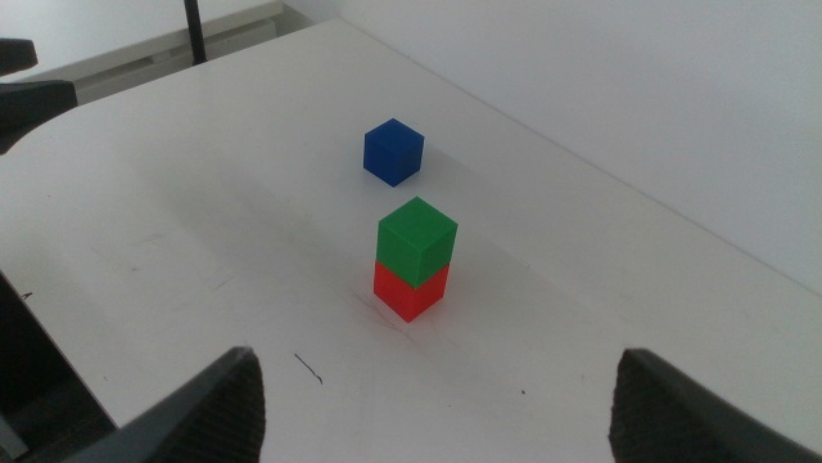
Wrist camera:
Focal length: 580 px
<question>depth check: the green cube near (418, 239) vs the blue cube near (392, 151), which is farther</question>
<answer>the blue cube</answer>
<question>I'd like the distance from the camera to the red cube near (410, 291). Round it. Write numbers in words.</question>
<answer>fifty-three centimetres</answer>
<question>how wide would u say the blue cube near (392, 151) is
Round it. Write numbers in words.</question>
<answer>eight centimetres</answer>
